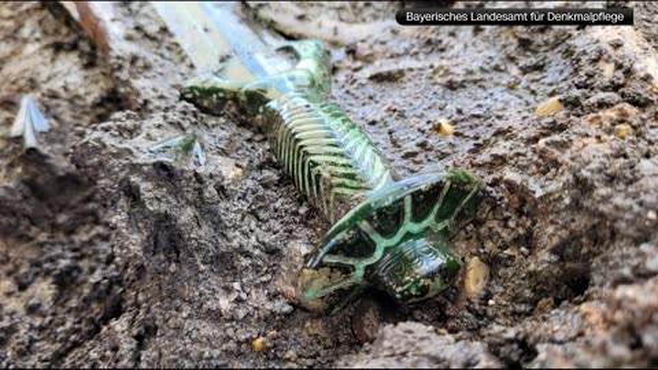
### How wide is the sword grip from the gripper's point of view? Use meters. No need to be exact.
~0.03 m.

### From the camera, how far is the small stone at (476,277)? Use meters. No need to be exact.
~0.26 m.

